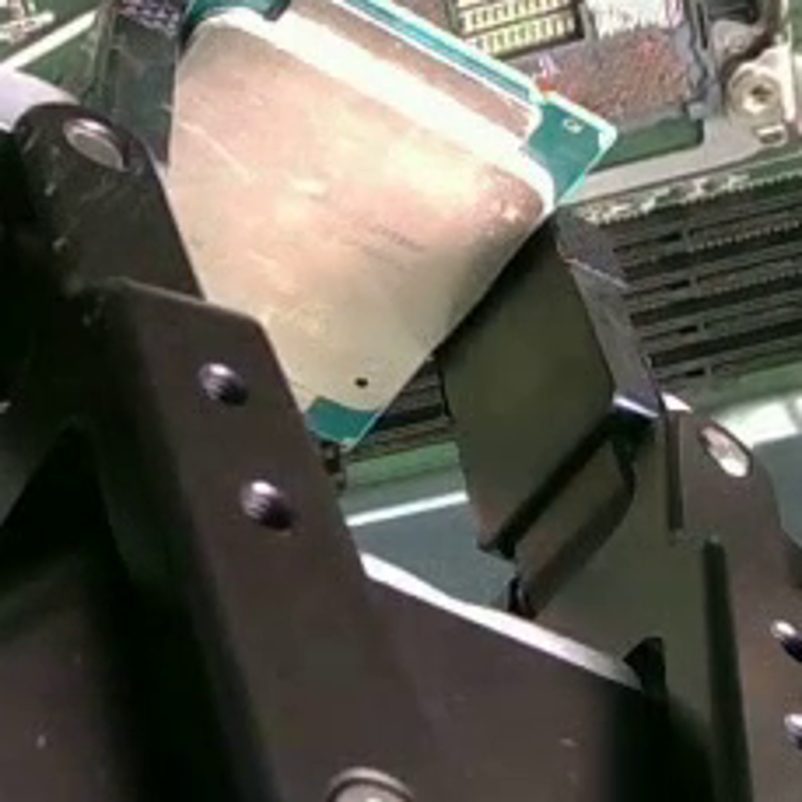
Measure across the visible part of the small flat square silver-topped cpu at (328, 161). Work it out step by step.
True size ≈ 4.3 cm
Edge pixels: (186, 38), (482, 296)
Apparent size = sqrt((482 - 186)^2 + (296 - 38)^2) = 393 px
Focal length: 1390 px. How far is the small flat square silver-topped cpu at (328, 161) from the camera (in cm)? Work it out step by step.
Distance from the camera = focal length * true size / apparent size = 1390 * 4.3 / 393 = 15.2 cm
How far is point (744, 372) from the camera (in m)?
0.263
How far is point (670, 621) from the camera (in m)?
0.101
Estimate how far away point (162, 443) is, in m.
0.083
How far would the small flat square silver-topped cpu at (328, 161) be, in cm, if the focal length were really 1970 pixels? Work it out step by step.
Distance from the camera = focal length * true size / apparent size = 1970 * 4.3 / 393 = 21.6 cm
